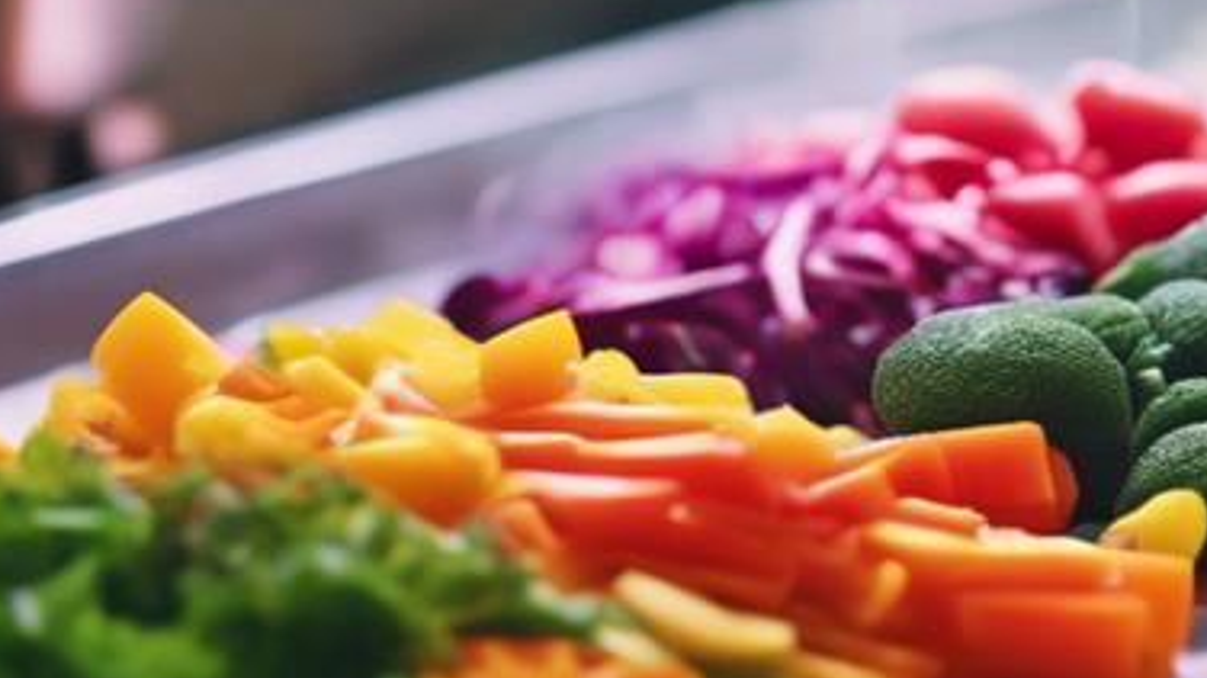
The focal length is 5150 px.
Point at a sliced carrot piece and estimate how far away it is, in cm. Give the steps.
Pixel: (990, 560)
Opposite edges: (865, 544), (1115, 573)
Span in pixels = √((1115 - 865)² + (573 - 544)²) = 252 px
Actual span ≈ 5.6 cm
Depth = focal length · actual span / span in pixels = 5150 · 5.6 / 252 = 114.4 cm
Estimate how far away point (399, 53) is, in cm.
171.6
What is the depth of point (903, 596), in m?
1.150
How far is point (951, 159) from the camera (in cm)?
143.4
